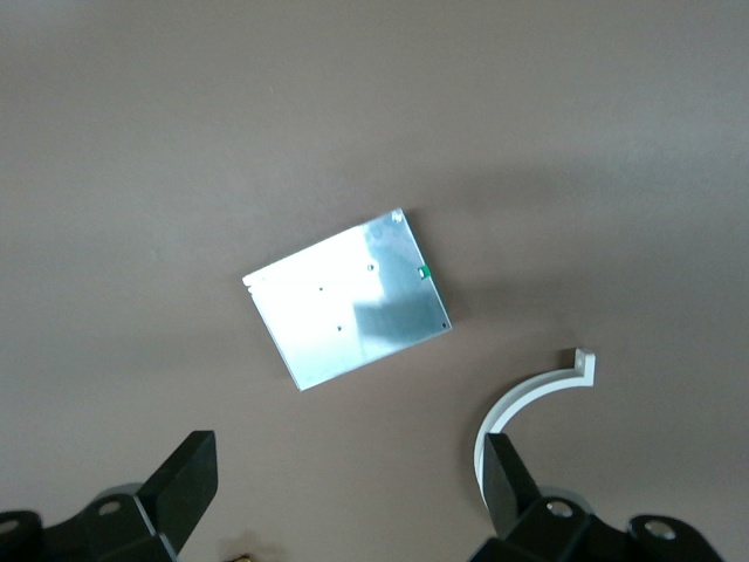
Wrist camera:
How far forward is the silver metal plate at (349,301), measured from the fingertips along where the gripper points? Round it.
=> Approx. 18 cm
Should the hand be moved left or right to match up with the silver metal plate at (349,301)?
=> Left
